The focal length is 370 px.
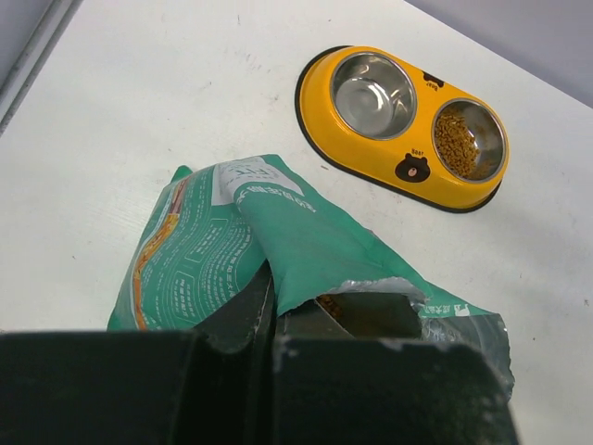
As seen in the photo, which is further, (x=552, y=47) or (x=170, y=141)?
(x=552, y=47)

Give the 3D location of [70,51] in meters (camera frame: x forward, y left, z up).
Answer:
(0.471, 0.292, 0.229)

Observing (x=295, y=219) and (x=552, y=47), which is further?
(x=552, y=47)

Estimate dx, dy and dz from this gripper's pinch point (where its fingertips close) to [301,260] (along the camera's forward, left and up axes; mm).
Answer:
(-32, -7, 6)

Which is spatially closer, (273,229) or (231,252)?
(273,229)

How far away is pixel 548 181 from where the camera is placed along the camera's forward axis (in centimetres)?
65.4

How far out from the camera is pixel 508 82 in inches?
26.22

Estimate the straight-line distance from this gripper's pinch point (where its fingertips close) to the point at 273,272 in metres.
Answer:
0.033

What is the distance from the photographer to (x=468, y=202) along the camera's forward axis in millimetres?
579

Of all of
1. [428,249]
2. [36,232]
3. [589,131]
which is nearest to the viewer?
[36,232]

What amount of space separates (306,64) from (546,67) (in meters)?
0.472

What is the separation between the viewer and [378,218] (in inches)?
21.70

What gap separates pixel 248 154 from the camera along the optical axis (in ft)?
1.684

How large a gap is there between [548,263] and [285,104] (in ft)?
1.718

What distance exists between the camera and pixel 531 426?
56.4 centimetres

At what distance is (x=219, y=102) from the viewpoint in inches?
20.22

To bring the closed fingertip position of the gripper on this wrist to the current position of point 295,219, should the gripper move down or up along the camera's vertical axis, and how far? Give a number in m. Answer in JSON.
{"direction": "up", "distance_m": 0.020}

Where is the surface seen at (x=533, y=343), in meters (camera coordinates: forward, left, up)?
(0.590, -0.391, -0.191)

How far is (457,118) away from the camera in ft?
1.930

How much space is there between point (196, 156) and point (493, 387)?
49.8cm

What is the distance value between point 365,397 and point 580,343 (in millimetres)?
781

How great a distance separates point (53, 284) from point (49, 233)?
61mm

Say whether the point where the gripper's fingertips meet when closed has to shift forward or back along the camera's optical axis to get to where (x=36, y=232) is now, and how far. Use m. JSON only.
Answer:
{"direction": "forward", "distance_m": 0.278}

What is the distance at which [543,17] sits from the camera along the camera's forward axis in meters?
0.594

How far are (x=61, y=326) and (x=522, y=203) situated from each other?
2.354 ft

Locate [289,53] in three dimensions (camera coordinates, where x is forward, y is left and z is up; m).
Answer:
(0.556, 0.008, 0.266)

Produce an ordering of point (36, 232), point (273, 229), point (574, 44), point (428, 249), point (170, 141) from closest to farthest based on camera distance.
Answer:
point (273, 229) < point (36, 232) < point (170, 141) < point (428, 249) < point (574, 44)
